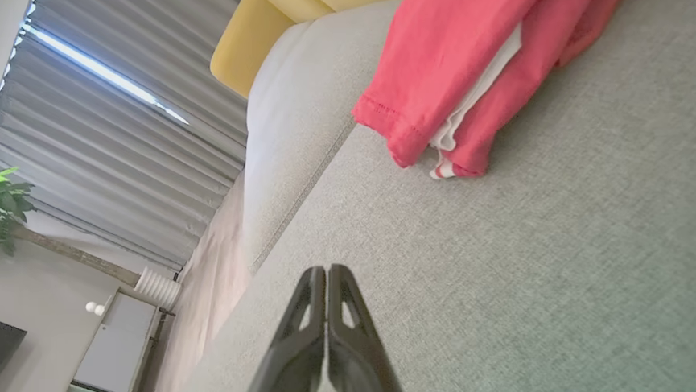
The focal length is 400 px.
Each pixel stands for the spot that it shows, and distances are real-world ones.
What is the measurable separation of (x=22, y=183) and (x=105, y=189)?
791mm

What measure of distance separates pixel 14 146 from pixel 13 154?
0.219 feet

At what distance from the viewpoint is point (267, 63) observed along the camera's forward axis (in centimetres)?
210.3

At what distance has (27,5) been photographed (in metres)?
2.959

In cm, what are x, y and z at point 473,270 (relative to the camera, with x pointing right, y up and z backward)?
(5.7, -3.4, -18.2)

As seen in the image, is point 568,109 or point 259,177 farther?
point 259,177

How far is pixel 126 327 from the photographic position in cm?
260.8

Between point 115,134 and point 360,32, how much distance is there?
11.316 feet

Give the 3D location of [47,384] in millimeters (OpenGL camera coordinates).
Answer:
(-1883, -1166, -2203)

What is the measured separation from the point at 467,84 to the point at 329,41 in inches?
30.97

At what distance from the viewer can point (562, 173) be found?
17.4 centimetres

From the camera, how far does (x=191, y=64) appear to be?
11.133 feet

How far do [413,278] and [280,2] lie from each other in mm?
2289

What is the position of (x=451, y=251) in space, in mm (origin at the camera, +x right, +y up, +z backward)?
(51, -28, -199)

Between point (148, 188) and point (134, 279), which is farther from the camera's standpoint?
point (148, 188)

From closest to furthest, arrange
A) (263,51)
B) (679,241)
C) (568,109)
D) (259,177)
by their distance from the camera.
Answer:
(679,241)
(568,109)
(259,177)
(263,51)

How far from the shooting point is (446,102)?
209 mm

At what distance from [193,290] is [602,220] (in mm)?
3078

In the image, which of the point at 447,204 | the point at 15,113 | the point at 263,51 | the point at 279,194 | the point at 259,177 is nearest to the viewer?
the point at 447,204

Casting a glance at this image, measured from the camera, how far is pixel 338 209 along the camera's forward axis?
1.087 ft

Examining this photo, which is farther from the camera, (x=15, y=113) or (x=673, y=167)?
(x=15, y=113)

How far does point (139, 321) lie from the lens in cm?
273.0

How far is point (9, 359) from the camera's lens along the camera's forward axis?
6.960ft
